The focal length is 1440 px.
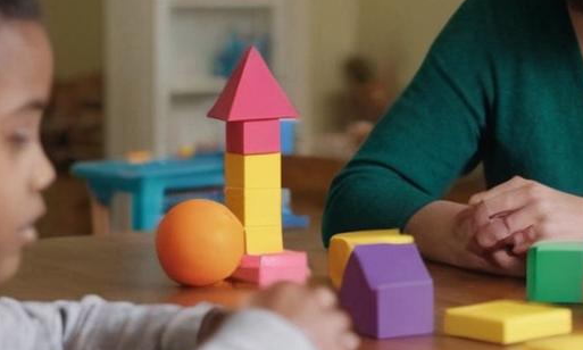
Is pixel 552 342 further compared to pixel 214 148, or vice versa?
pixel 214 148

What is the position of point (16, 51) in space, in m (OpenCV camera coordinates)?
(-0.18, -0.08, 0.95)

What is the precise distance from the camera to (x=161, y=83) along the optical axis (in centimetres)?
587

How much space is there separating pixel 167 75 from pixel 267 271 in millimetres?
4405

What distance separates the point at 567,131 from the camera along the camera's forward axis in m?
2.01

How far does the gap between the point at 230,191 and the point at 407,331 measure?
428 mm

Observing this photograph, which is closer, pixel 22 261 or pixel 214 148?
pixel 22 261

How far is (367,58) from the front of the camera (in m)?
6.34

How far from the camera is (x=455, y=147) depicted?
201 centimetres

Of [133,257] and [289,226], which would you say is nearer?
[133,257]

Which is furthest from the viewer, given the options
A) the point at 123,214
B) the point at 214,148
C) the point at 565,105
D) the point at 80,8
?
the point at 80,8

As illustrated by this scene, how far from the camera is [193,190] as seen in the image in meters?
3.80

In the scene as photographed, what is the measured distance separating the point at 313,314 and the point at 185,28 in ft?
16.9

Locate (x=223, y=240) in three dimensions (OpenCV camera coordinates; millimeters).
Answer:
(-71, 69, 1537)

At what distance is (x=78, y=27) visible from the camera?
7267 mm

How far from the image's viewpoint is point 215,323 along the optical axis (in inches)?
41.9

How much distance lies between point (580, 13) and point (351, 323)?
3.04 ft

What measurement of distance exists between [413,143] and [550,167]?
20 cm

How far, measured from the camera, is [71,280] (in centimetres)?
159

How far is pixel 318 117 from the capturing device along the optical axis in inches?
250

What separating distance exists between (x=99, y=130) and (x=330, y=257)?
5.24 metres

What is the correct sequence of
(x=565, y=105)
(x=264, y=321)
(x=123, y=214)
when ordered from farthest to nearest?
1. (x=123, y=214)
2. (x=565, y=105)
3. (x=264, y=321)

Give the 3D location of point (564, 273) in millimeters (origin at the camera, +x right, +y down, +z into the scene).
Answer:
(266, 96, 1399)
